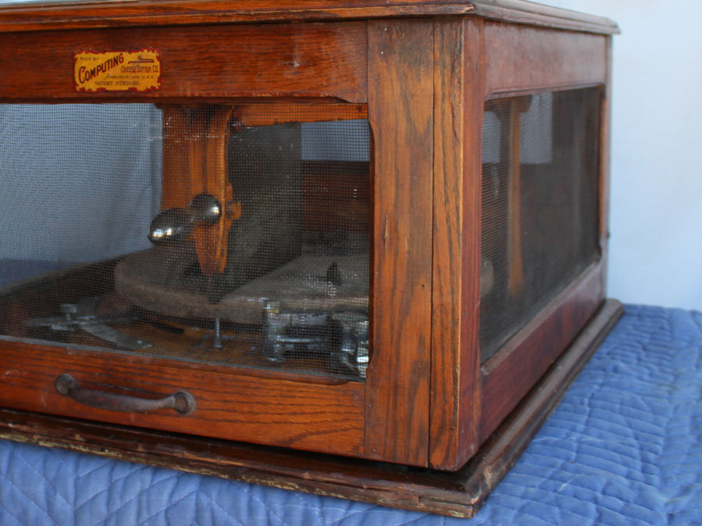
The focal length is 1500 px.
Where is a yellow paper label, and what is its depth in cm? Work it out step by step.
Position in the image: (118, 71)
Endpoints: (74, 72), (160, 69)
Apparent size = √((160 - 74)² + (72 - 69)²) = 86 px
Real size ≈ 7.1 cm
Distance from the camera = focal length × real size / apparent size = 1500 × 7.1 / 86 = 123.8 cm
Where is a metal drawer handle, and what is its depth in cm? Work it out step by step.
Position in the image: (123, 402)
Endpoints: (55, 387), (194, 407)
Apparent size = √((194 - 55)² + (407 - 387)²) = 140 px
Real size ≈ 11.9 cm
Distance from the camera = focal length × real size / apparent size = 1500 × 11.9 / 140 = 127.5 cm
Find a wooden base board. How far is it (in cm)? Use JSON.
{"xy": [272, 459], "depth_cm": 121.8}
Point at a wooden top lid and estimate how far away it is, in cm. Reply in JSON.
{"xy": [221, 12], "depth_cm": 118.7}
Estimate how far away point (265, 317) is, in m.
1.26
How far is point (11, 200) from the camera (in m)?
1.34
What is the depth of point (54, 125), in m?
1.30
